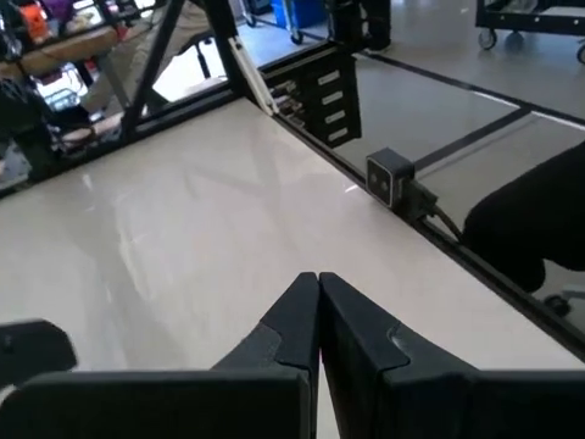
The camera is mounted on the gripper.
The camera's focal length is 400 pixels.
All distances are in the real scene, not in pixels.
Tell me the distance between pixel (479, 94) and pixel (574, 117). approx. 45.2cm
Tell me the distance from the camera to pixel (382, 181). approx. 40.9cm
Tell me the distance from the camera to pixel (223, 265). approx. 41.5cm
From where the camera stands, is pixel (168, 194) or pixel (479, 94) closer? pixel (168, 194)
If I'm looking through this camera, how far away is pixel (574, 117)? approx. 166.9cm
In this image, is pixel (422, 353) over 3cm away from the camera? yep
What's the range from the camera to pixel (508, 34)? approx. 247.5cm
